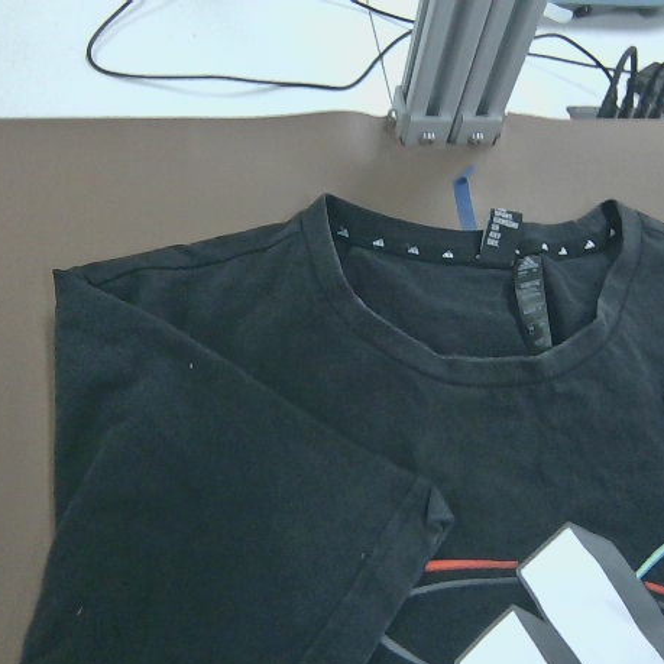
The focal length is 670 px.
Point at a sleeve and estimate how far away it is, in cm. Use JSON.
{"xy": [237, 550], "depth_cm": 29.1}
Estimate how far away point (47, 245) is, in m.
0.354
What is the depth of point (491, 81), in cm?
39.7
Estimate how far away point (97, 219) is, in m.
0.368
